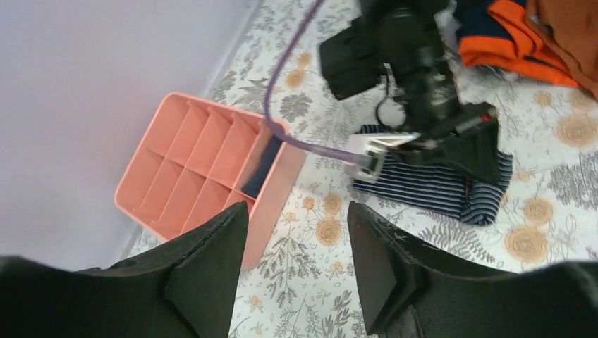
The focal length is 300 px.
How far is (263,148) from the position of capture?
486 millimetres

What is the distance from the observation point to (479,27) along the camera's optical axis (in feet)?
1.296

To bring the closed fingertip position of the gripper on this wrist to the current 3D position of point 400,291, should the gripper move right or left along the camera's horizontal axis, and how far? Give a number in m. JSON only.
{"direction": "right", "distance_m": 0.026}

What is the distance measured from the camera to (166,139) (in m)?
0.566

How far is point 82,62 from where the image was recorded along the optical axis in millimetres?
463

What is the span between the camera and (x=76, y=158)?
19.73 inches

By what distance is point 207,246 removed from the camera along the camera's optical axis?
3.51 inches

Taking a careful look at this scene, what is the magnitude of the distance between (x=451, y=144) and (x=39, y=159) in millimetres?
574

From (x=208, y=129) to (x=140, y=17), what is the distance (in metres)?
0.217

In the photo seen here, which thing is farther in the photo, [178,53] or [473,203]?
[178,53]

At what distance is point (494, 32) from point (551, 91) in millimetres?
102

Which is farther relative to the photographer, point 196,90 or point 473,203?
point 196,90

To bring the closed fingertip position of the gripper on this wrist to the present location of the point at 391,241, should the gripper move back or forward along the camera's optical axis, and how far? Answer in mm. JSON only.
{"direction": "back", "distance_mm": 58}

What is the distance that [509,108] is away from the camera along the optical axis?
38.8 cm

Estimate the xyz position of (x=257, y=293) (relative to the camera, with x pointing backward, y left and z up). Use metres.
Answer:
(-0.463, 0.065, -0.187)

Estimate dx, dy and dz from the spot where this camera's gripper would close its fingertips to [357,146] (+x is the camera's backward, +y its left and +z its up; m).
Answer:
(-0.162, -0.060, 0.046)

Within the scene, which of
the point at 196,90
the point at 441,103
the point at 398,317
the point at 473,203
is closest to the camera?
the point at 398,317

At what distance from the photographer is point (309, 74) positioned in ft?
1.799

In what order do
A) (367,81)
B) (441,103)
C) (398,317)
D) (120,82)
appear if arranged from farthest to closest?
(120,82)
(367,81)
(441,103)
(398,317)

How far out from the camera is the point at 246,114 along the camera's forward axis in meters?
0.472

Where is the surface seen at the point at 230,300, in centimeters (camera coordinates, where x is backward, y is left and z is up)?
(-11.9, 2.7, -5.1)

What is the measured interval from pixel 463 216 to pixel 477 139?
105mm

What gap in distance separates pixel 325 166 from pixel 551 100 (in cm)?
30.3

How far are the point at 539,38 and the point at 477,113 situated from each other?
16.5 cm

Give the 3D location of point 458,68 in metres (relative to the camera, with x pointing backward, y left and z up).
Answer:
(-0.432, -0.228, 0.149)

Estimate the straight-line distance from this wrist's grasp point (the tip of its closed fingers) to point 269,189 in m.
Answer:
0.282

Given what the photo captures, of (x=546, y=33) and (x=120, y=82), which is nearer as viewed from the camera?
(x=546, y=33)
